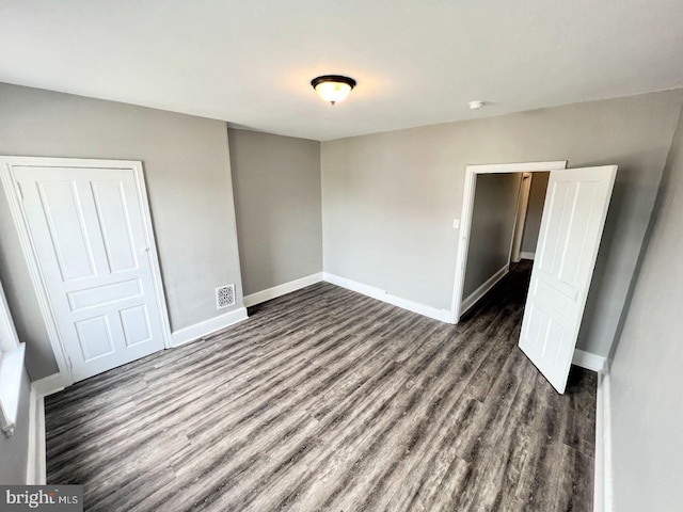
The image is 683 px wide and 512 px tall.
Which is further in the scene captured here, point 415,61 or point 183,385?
point 183,385

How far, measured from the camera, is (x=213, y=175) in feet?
10.3

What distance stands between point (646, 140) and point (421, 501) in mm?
3165

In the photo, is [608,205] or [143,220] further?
[143,220]

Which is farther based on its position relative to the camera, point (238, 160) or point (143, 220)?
point (238, 160)

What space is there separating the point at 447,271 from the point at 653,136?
2126 mm

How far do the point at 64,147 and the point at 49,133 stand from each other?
12cm

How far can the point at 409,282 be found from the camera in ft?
13.1

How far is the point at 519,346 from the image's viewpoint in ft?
10.1

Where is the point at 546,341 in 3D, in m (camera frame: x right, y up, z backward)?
(1.99, -0.83, -2.59)

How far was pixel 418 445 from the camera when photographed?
1.94 m

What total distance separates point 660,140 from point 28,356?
216 inches

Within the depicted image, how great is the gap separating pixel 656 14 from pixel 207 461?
134 inches

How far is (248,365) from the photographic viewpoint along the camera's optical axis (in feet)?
9.21

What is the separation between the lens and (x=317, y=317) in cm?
382

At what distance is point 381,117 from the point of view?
3006 millimetres

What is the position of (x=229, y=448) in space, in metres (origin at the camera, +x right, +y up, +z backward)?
(-0.80, -1.38, -1.92)

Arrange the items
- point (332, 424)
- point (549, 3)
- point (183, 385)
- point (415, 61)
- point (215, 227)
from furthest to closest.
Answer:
point (215, 227) > point (183, 385) > point (332, 424) > point (415, 61) > point (549, 3)

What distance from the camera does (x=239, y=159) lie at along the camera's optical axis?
12.1 feet

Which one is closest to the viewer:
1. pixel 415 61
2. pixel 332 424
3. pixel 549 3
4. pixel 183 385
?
pixel 549 3

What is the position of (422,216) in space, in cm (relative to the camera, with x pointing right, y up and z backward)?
(111, 55, -368)

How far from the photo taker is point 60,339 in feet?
7.87

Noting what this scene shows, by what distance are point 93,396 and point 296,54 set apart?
10.6 ft
